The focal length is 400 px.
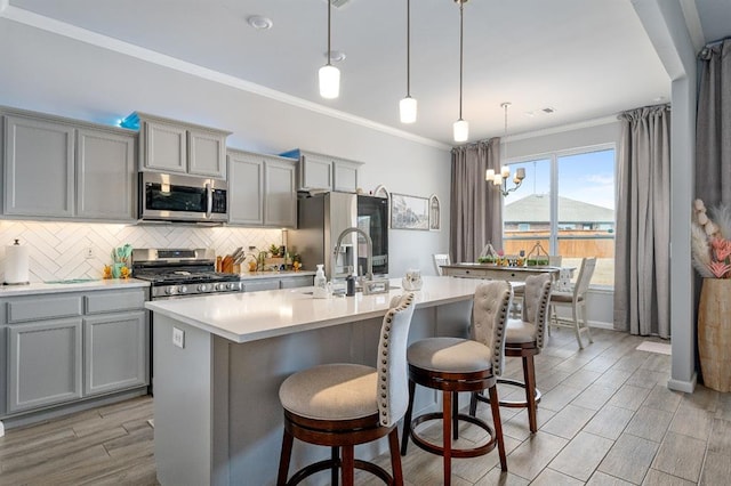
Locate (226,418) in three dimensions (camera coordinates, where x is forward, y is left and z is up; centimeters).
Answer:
(168, 59, -75)

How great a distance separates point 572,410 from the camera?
9.59 feet

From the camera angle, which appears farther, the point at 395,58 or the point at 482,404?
the point at 395,58

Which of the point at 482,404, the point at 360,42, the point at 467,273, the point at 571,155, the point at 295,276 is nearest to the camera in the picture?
the point at 482,404

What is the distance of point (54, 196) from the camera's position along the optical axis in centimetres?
303

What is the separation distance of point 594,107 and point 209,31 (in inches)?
190

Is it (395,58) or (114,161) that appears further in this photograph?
(395,58)

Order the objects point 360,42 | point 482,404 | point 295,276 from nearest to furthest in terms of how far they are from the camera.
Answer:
point 482,404 → point 360,42 → point 295,276

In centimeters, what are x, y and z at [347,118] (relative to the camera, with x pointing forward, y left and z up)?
(560, 25, 177)

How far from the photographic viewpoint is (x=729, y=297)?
130 inches

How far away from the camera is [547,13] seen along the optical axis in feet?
10.4

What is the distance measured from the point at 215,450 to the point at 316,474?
0.61m

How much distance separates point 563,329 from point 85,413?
18.2 ft

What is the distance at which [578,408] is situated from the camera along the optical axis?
2943mm

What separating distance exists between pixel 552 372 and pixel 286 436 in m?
3.02

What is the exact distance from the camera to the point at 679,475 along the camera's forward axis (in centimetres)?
211

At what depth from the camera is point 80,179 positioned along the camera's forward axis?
3.13m

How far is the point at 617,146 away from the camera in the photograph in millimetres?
5637

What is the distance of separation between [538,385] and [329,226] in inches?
101

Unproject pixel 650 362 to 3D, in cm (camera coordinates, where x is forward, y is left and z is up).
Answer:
(409, -295, -123)

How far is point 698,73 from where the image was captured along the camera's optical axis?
3760 millimetres

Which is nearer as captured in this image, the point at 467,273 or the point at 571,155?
the point at 467,273

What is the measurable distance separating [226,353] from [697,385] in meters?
3.98
